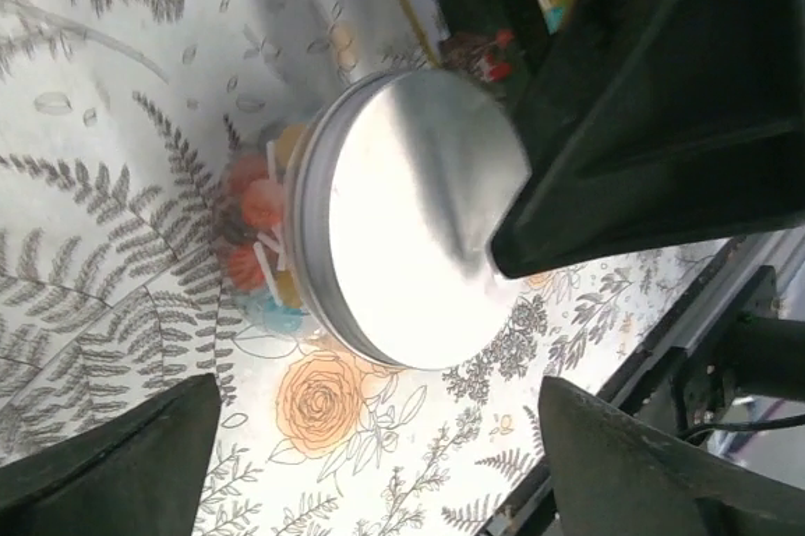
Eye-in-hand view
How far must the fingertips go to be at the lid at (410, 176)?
5.6cm

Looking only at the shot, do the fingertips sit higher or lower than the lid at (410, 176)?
lower

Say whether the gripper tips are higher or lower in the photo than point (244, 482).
higher

